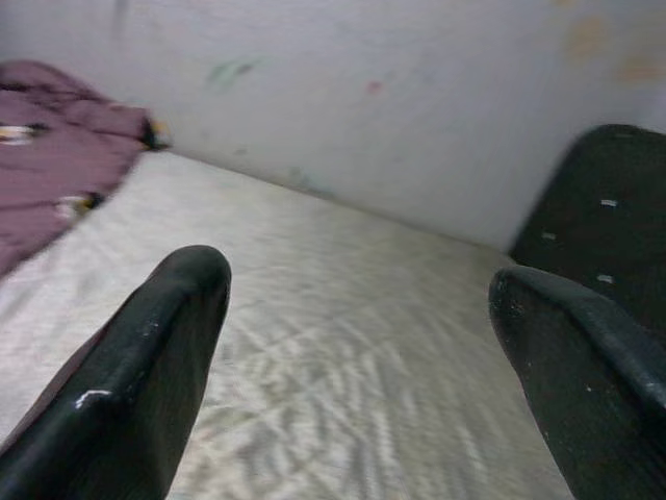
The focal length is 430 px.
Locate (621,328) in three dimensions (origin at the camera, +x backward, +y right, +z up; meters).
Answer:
(-0.068, 0.046, -0.013)

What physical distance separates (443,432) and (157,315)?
68.7 centimetres

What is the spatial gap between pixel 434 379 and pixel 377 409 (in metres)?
0.17

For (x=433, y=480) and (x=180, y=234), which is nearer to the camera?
(x=433, y=480)

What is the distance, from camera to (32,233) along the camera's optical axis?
703 mm

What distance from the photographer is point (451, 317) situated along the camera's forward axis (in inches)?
39.53

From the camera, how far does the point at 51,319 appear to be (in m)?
0.59

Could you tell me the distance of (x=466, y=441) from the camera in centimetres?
66.3

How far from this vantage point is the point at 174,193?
1.06 meters

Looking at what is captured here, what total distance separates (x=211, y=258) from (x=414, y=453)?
1.979ft

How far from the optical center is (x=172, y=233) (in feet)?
2.93

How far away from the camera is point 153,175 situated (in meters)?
1.10

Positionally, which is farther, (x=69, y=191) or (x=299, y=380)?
(x=69, y=191)

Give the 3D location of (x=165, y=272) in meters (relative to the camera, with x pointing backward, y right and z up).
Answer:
(-0.083, -0.034, -0.005)

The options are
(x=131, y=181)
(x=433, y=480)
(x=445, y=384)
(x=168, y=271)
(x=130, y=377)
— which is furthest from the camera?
(x=131, y=181)

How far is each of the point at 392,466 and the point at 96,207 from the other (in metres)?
0.75

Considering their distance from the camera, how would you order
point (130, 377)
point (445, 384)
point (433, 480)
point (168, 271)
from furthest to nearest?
1. point (445, 384)
2. point (433, 480)
3. point (168, 271)
4. point (130, 377)

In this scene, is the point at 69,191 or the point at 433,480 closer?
the point at 433,480

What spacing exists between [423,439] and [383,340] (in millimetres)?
222

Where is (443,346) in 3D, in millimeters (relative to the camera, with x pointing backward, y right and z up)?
(-882, 226, -207)

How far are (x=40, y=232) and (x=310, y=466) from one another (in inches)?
23.17

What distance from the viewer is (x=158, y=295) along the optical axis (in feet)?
0.24

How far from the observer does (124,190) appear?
98.0 centimetres
